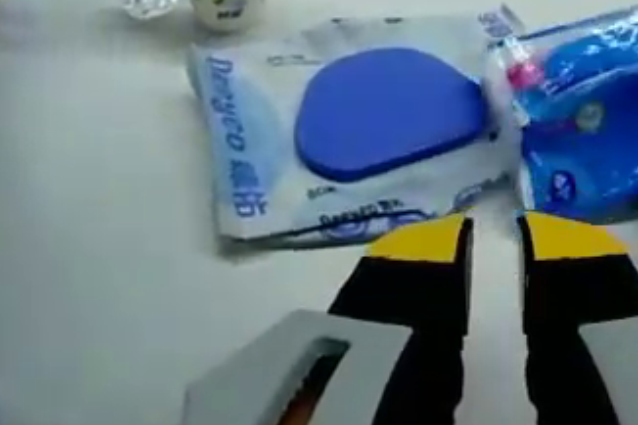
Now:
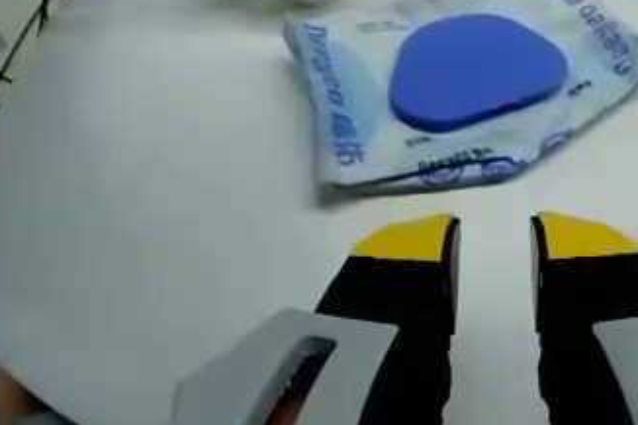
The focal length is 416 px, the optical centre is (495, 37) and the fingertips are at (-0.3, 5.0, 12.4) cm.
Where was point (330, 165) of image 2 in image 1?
[229, 216]
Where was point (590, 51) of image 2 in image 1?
[512, 93]
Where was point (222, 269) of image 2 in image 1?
[133, 316]
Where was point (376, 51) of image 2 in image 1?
[284, 89]
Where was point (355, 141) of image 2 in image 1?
[256, 191]
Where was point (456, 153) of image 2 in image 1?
[361, 207]
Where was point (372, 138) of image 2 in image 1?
[275, 187]
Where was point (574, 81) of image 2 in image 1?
[493, 126]
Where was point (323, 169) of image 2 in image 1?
[222, 221]
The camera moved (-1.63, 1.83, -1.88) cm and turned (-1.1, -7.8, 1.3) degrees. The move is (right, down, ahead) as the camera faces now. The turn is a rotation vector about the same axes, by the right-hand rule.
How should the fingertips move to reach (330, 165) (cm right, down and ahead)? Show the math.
In image 1: (229, 216)
Lens distortion: too large to triangulate
Depth ~ 17.3 cm
Right of the camera ~ -7.5 cm
Down from the camera ~ 5.8 cm
Offset = (right, down, depth) - fingertips = (-7.5, 5.8, 17.3) - (-0.3, 5.0, 12.4) = (-7.2, 0.8, 4.9) cm
Between the fingers? no
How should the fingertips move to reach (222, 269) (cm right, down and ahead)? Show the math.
In image 1: (133, 316)
Lens distortion: too large to triangulate
Depth ~ 13.6 cm
Right of the camera ~ -12.4 cm
Down from the camera ~ 10.5 cm
Offset = (right, down, depth) - fingertips = (-12.4, 10.5, 13.6) - (-0.3, 5.0, 12.4) = (-12.1, 5.5, 1.2) cm
Between the fingers? no
